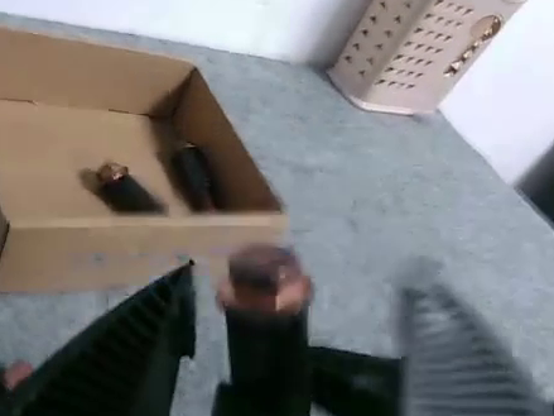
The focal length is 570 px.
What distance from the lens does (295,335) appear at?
122 mm

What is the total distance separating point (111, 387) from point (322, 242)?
315mm

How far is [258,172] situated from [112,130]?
10.7 centimetres

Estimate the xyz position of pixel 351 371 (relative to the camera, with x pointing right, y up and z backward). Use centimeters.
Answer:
(1.8, -3.9, -14.0)

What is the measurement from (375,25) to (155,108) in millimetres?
283

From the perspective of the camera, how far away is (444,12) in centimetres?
54.9

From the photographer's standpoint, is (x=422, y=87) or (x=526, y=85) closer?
(x=422, y=87)

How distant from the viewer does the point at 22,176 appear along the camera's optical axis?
30.3 centimetres

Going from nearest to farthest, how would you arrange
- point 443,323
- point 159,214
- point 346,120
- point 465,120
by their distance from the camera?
point 443,323 → point 159,214 → point 346,120 → point 465,120

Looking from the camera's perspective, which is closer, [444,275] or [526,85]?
[444,275]

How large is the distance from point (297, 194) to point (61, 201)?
183mm

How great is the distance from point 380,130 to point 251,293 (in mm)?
491

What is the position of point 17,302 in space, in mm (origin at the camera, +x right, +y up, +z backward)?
(-118, -43, -251)

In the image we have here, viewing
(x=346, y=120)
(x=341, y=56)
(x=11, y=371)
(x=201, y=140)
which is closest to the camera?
(x=11, y=371)

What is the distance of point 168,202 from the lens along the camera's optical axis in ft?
1.141

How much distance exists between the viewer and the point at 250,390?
0.409 feet

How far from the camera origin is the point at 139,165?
359mm

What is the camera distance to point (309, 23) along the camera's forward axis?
58.2 cm

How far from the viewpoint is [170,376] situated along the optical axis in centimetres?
11.4

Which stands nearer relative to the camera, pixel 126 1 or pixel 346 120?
pixel 126 1

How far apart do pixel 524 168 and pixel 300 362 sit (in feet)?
3.646

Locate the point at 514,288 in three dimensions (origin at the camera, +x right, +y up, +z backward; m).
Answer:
(0.193, -0.066, -0.487)

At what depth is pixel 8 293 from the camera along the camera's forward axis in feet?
0.822
